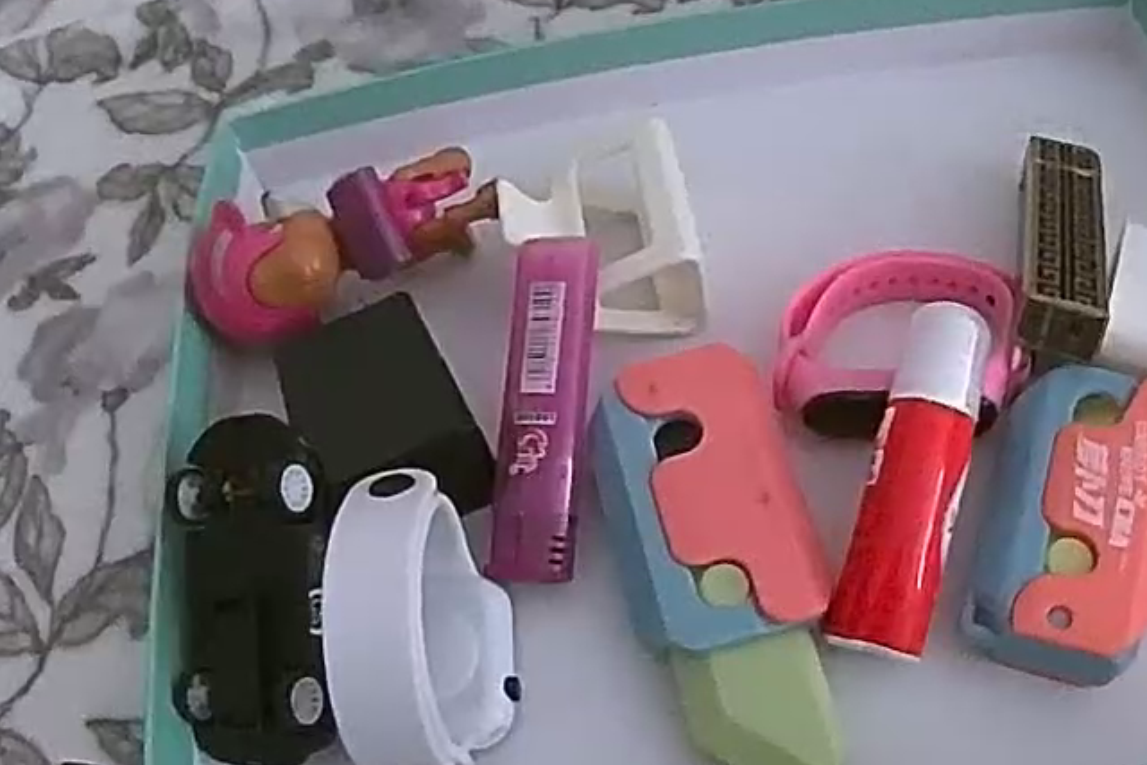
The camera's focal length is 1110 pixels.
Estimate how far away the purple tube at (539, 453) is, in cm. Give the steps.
Actual span ≈ 7.7 cm
Edges: (526, 583), (562, 239)
Span in the image = sqrt((562 - 526)^2 + (583 - 239)^2) = 346 px
Depth = focal length * actual span / span in the image = 1110 * 7.7 / 346 = 24.7 cm
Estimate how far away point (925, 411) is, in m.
0.213
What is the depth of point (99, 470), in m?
0.283
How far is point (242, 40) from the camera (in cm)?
37.5
